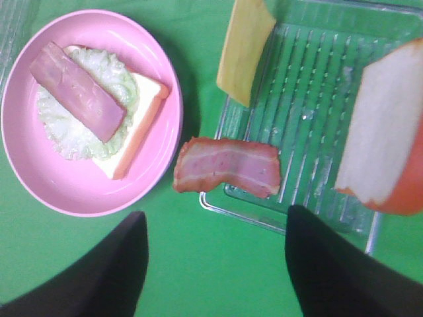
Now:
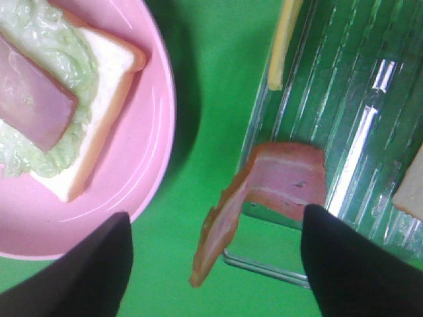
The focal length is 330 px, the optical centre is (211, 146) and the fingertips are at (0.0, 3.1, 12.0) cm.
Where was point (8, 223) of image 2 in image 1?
[73, 195]
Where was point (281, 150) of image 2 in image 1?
[248, 147]
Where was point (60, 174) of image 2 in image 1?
[110, 158]
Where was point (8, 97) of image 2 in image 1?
[88, 110]
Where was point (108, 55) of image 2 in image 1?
[146, 87]
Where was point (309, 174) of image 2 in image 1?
[268, 165]
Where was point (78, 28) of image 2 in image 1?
[132, 72]
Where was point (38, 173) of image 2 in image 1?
[97, 157]
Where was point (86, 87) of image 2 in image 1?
[132, 104]
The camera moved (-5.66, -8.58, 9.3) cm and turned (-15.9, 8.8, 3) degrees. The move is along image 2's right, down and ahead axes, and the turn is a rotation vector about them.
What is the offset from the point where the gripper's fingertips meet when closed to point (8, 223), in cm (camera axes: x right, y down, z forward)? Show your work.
Same point in image 1: (73, 195)
Lens distortion: small
Corrected for the turn = (73, 195) rotated by (15.9, -8.8, -3) degrees = (10, 112)
Parallax in y = 112 − 223 = -111 px
Pixels from centre = 112 − 146 = -34 px
Depth = (focal length × move down − pixels from centre × move ahead) / parallax = (330 × (-8.58) − (-34) × 9.3) / (-111) = (-2831.4 − (-316.2)) / (-111) = -2515.2 / (-111) = 22.7 cm
Right of the camera ≈ -13.8 cm
Down from the camera ≈ 5.2 cm
From the fingertips = (right, down, depth) − fingertips = (-13.8, 5.2, 22.7) − (0.0, 3.1, 12.0) = (-13.8, 2.1, 10.7) cm
Between the fingers? no
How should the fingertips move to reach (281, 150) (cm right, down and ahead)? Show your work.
Same point in image 1: (248, 147)
Lens distortion: small
Corrected for the turn = (248, 147) rotated by (15.9, -8.8, -3) degrees = (195, 53)
Parallax in y = 53 − 150 = -97 px
Pixels from centre = 53 − 146 = -93 px
Depth = (focal length × move down − pixels from centre × move ahead) / parallax = (330 × (-8.58) − (-93) × 9.3) / (-97) = (-2831.4 − (-864.9)) / (-97) = -1966.5 / (-97) = 20.3 cm
Right of the camera = (x − centre x) × depth / focal length = (281 − 211) × 20.3 / 330 = 4.3 cm
Down from the camera = (y − centre y) × depth / focal length = (150 − 146) × 20.3 / 330 = 0.2 cm
From the fingertips = (right, down, depth) − fingertips = (4.3, 0.2, 20.3) − (0.0, 3.1, 12.0) = (4.3, -2.9, 8.3) cm
Between the fingers? no
